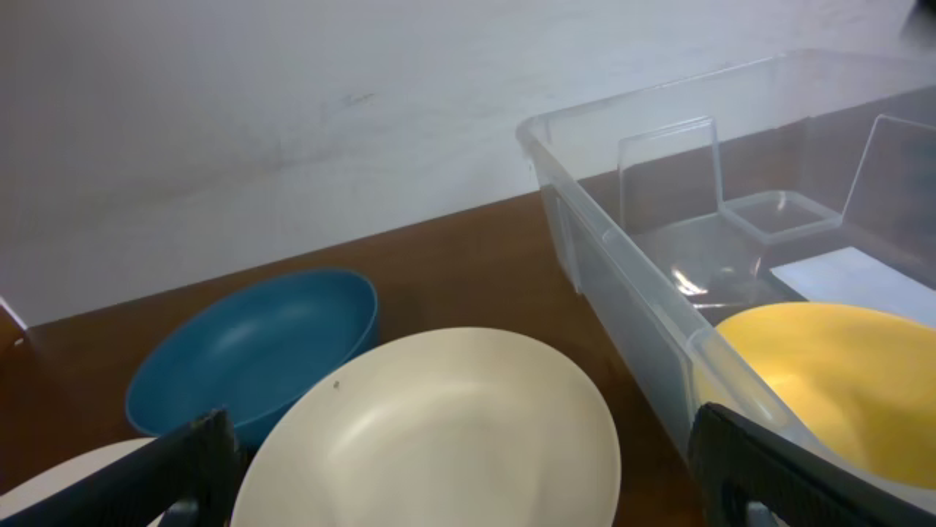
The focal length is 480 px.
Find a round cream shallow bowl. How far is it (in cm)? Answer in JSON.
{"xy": [454, 432], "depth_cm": 31.3}
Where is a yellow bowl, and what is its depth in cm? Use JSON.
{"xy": [843, 357], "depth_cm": 25.1}
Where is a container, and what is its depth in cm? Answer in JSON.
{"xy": [729, 173], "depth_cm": 46.1}
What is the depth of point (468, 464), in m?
0.291
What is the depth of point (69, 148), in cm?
52.1
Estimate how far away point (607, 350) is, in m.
0.352
